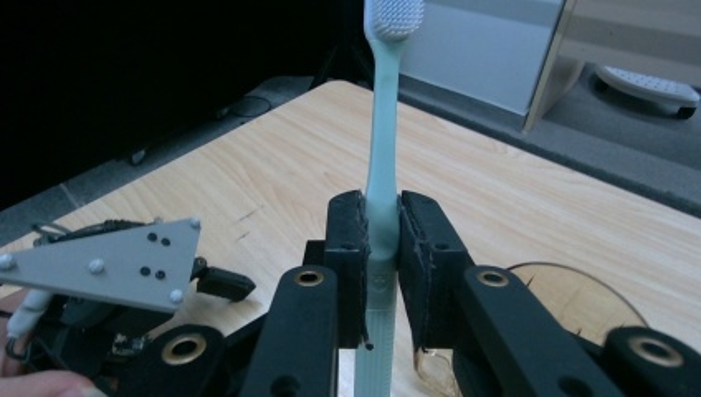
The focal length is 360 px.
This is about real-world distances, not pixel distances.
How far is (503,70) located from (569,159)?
430 mm

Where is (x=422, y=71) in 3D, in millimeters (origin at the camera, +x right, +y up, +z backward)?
(339, 590, -1677)

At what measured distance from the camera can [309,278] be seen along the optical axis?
0.072m

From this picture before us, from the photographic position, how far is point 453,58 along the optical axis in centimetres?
153.5

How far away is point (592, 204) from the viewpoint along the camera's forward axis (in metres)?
0.360

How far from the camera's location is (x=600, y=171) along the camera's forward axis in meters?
1.288

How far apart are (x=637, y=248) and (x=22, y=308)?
438mm

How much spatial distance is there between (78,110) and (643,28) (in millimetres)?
1868

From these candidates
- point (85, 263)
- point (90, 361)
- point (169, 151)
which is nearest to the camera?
point (85, 263)

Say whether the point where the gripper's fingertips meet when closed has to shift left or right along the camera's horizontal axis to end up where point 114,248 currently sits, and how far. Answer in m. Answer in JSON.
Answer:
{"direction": "left", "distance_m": 0.116}

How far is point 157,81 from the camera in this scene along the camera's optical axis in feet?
4.488

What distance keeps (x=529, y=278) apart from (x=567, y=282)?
0.061 feet

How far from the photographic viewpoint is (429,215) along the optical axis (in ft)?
0.300

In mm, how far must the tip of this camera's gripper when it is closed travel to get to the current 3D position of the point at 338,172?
303

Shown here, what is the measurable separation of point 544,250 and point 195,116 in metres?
1.532

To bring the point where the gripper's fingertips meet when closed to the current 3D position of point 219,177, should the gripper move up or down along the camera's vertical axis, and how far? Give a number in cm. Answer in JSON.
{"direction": "up", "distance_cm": 3.0}

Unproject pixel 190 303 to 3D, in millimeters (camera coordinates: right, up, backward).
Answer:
(-132, -87, -297)

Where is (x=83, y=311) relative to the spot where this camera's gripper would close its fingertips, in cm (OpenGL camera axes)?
(-13.4, -4.7, -5.6)

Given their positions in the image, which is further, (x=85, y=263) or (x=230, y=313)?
(x=230, y=313)

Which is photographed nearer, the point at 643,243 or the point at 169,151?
the point at 643,243

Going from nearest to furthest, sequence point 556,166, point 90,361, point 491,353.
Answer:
point 491,353 → point 90,361 → point 556,166

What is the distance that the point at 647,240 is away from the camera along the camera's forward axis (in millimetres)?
324

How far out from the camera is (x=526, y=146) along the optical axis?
142.9cm

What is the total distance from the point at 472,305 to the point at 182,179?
0.413 meters

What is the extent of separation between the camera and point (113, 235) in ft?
0.542

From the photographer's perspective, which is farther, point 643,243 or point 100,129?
point 100,129

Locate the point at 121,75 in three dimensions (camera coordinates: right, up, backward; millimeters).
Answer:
(-821, 442, -1283)
